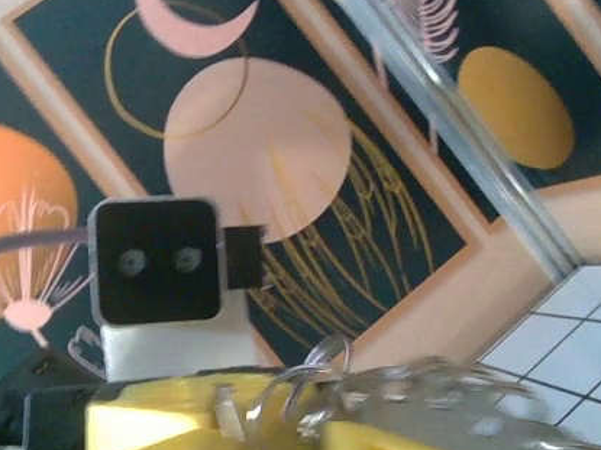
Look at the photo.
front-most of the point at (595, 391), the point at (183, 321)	The point at (183, 321).
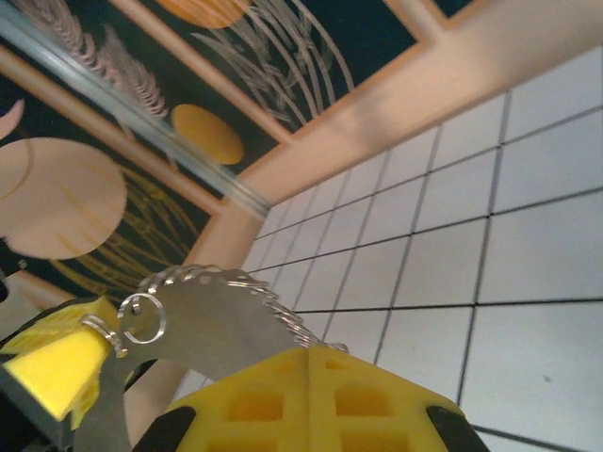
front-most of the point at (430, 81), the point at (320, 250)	The point at (430, 81).
